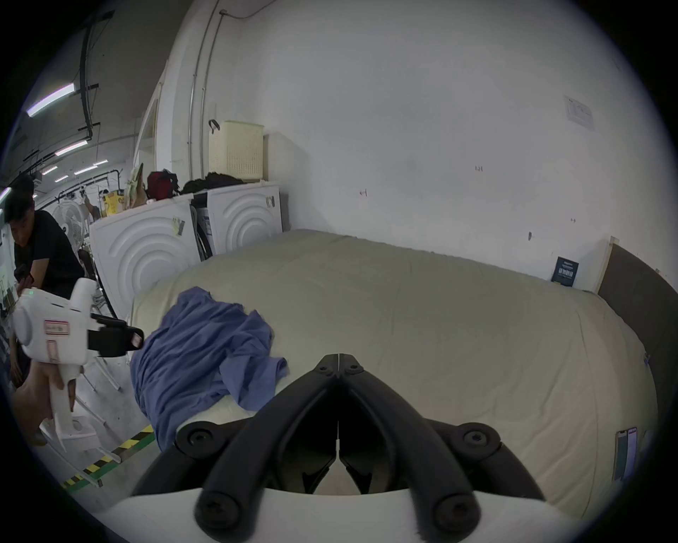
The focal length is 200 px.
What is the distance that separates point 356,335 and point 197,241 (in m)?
1.020

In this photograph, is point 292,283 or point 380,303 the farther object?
point 292,283

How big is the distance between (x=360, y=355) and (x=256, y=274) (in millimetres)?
516

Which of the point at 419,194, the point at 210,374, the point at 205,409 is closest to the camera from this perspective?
the point at 205,409

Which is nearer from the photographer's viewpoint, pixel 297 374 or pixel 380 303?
pixel 297 374

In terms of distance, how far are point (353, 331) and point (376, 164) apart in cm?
100.4

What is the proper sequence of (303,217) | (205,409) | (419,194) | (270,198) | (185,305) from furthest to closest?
(303,217)
(270,198)
(419,194)
(185,305)
(205,409)

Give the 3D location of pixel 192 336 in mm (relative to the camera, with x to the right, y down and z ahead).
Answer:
(-344, 153, 374)

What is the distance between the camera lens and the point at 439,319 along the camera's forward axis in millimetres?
472

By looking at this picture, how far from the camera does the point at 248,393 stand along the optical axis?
11.32 inches

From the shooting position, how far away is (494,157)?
0.703 meters

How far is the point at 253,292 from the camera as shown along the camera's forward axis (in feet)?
1.981

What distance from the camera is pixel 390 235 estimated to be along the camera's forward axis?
1.183 metres

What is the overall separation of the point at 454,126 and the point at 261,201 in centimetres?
125.4

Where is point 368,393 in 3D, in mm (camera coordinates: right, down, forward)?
(12, 50, 72)

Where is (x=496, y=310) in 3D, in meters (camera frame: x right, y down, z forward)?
(0.482, 0.119, 0.483)

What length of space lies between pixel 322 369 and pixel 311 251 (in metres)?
0.866

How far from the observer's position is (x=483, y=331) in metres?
0.410

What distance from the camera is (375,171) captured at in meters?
1.084

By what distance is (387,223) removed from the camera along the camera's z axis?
3.822 ft

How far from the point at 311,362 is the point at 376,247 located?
2.472 feet

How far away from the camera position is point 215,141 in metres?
1.085

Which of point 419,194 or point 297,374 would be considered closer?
point 297,374
